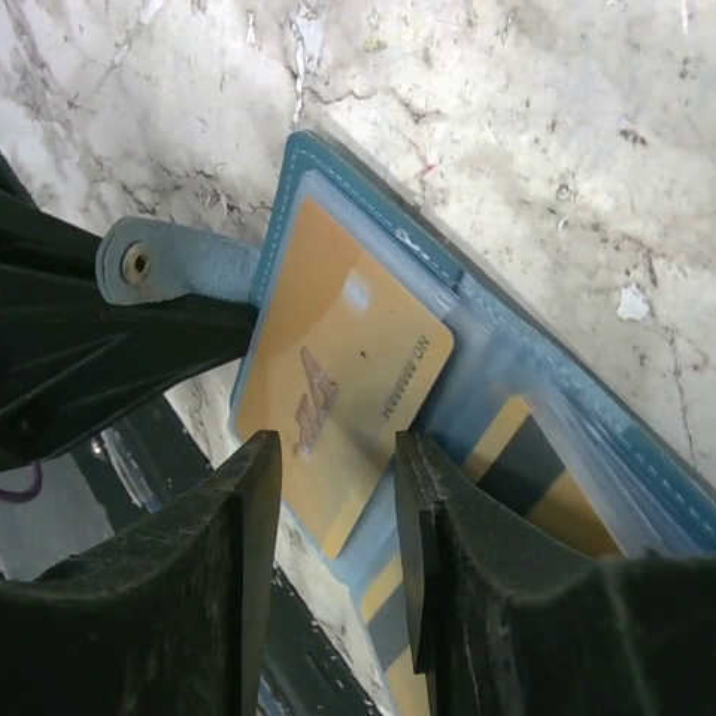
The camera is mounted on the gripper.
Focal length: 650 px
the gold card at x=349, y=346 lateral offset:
right: 2 millimeters
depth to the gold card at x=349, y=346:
156 millimeters
